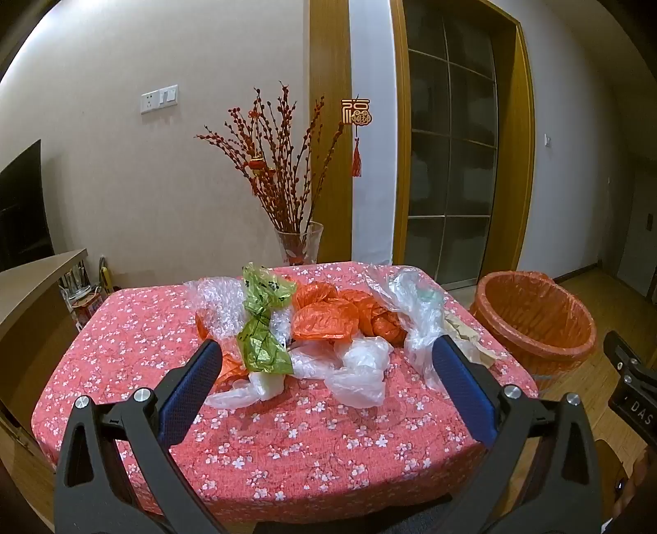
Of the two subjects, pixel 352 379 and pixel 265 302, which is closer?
pixel 352 379

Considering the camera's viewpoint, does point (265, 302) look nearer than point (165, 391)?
No

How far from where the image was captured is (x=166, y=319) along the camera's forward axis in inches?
14.02

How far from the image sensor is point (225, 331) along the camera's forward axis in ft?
0.85

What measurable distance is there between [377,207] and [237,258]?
62.5cm

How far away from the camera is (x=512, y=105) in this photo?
107.8cm

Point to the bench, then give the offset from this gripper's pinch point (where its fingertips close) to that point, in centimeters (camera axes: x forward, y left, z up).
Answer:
[287,452], offset (5.4, 3.7, -13.4)

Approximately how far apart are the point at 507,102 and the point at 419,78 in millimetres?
693

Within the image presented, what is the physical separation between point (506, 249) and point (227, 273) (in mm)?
1733

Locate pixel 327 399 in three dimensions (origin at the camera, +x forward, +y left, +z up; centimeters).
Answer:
(24.4, 0.0, -14.0)

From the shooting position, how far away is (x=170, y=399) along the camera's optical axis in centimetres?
6.3

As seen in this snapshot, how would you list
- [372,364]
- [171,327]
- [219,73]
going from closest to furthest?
[372,364]
[171,327]
[219,73]

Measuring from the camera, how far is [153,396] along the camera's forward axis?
0.06 meters

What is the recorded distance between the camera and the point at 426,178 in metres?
1.35

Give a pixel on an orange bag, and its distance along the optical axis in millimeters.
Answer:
(328, 316), 301 millimeters

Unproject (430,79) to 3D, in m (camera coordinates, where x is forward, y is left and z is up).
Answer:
(1.081, -0.596, 1.091)

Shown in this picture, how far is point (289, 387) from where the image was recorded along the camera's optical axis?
0.26 m

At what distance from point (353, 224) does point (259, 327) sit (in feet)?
2.75

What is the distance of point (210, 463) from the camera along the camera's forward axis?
0.16 meters
